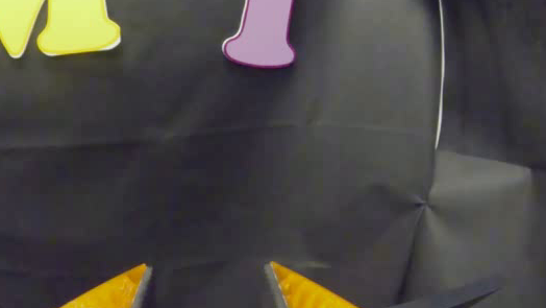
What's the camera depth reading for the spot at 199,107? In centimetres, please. 59.7
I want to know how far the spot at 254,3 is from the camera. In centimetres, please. 55.9
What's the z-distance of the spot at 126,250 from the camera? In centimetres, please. 62.7
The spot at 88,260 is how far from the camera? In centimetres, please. 60.4
